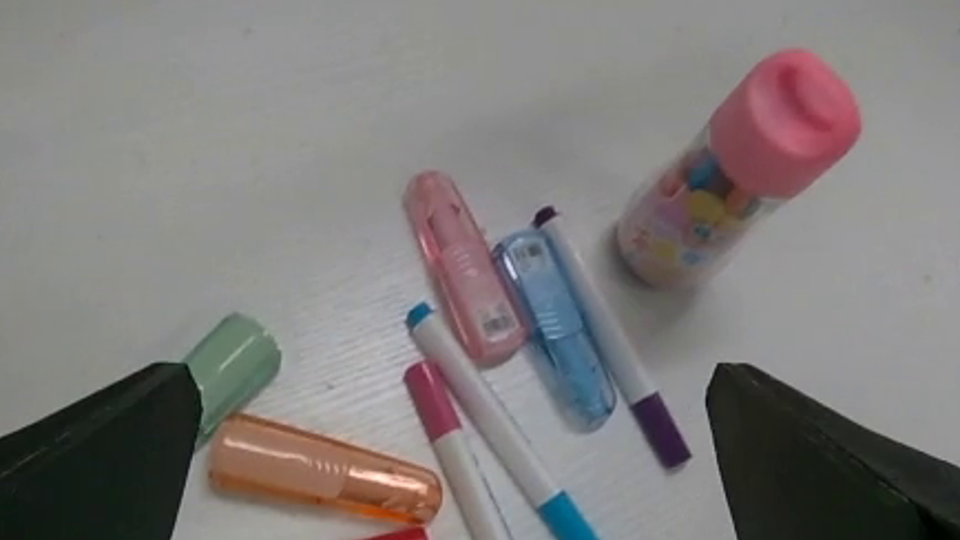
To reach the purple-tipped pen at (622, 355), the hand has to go right.
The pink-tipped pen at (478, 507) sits 184 mm from the gripper's fingertips.
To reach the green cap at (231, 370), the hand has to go left.
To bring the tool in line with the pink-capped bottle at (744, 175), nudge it right.
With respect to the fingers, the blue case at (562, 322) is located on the right.
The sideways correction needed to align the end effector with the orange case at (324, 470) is 51 mm to the left.
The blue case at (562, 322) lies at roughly 353 mm from the camera.
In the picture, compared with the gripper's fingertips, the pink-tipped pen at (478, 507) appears lower.
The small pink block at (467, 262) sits 208 mm from the gripper's fingertips.
